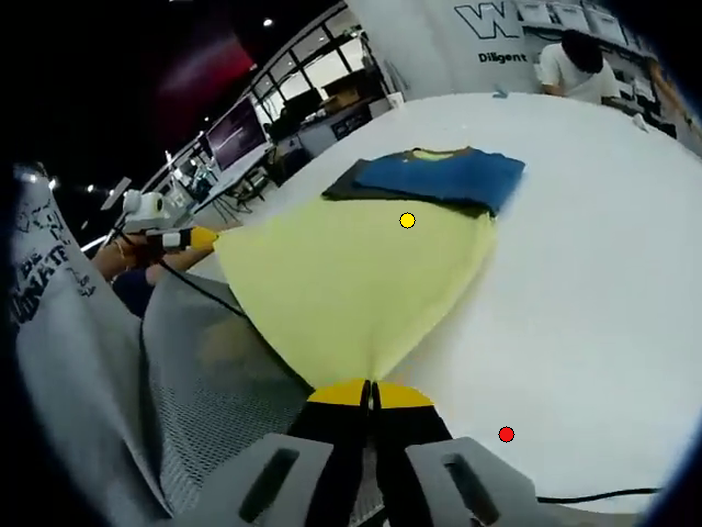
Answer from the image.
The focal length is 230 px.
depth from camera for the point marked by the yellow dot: Approx. 11.1 inches.
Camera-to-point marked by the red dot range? Approx. 4.4 inches.
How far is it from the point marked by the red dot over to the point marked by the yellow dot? Approx. 9.9 inches.
